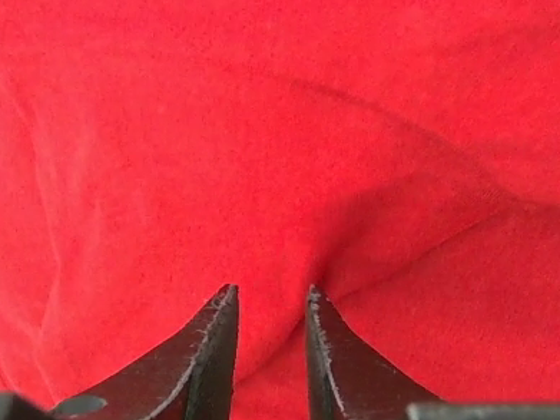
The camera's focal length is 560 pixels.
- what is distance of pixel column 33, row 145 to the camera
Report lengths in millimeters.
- I'd estimate 260 millimeters.
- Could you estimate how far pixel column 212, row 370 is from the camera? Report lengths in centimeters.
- Roughly 10.6 centimeters.
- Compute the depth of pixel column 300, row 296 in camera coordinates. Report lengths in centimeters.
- Roughly 20.4 centimeters from the viewpoint.
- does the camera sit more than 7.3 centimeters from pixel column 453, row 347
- Yes.
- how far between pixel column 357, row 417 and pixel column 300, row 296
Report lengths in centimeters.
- Estimated: 13.7 centimeters.
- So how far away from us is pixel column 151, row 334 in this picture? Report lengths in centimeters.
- Estimated at 24.3 centimeters.
